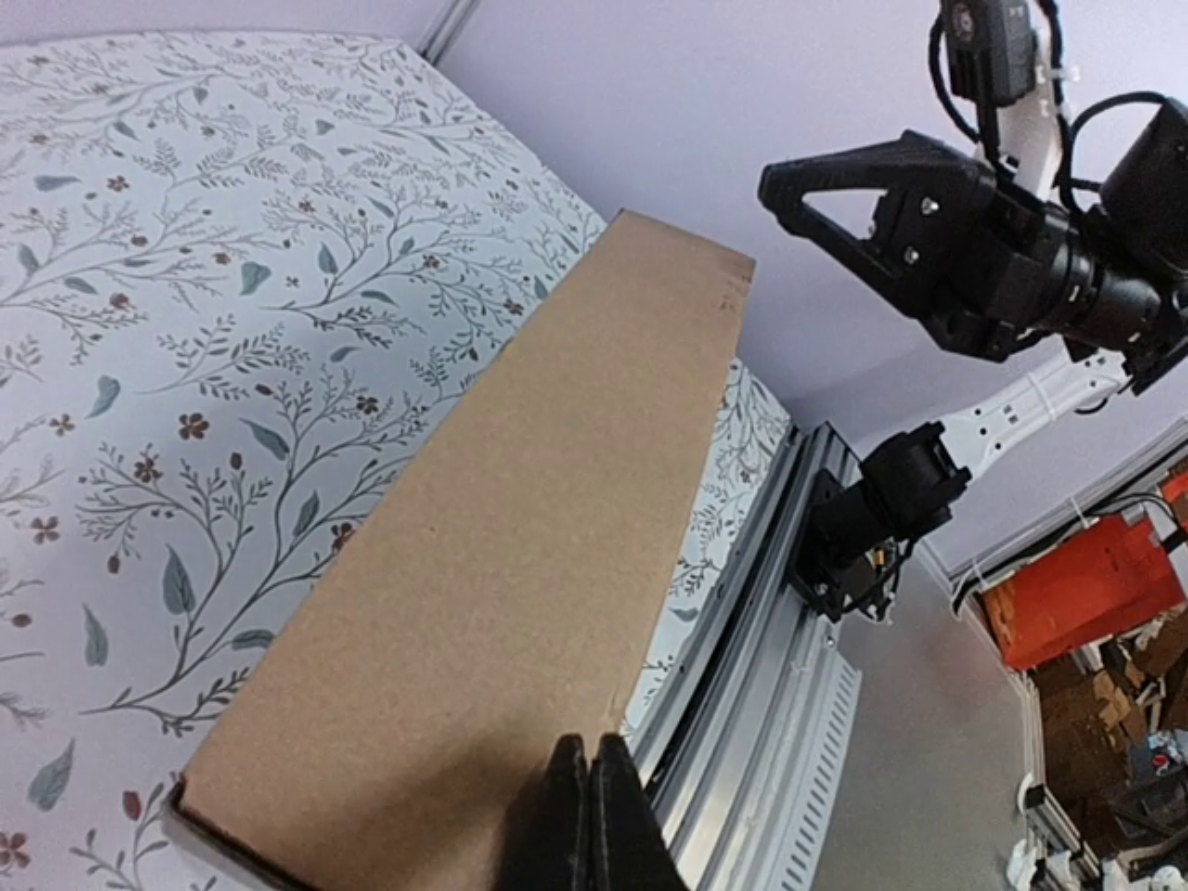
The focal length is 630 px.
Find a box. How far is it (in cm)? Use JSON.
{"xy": [476, 630], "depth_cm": 10.4}
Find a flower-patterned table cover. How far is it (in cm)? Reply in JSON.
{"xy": [273, 242], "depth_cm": 37.7}
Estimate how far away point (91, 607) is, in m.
0.198
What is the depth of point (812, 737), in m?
0.406
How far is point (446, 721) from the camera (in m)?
0.091
